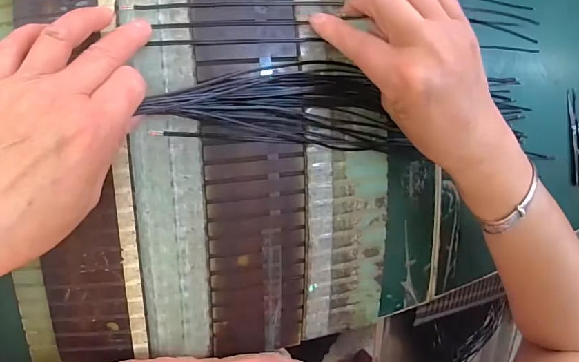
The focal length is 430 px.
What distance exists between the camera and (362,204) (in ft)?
0.981

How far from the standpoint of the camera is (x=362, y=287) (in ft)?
1.029

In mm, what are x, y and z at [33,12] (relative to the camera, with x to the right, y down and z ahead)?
(-144, -100, 200)

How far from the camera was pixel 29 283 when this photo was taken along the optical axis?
0.229m

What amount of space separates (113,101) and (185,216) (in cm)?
10.0

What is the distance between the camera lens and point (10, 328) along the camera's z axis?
0.760ft

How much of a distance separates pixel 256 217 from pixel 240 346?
96mm

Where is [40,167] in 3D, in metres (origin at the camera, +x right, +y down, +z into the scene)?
(-0.104, -0.005, 0.157)

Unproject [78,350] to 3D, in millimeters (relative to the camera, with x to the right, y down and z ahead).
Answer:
(-135, 119, 246)

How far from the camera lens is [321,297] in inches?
11.90

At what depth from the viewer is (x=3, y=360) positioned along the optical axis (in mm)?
234

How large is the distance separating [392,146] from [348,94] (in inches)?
2.01

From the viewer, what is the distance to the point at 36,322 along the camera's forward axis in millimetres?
235

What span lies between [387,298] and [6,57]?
1.027 feet

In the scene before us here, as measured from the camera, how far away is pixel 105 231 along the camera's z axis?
0.781 ft

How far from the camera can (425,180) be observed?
32.2 cm

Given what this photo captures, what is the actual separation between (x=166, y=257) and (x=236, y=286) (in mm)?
52

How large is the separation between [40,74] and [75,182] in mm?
53
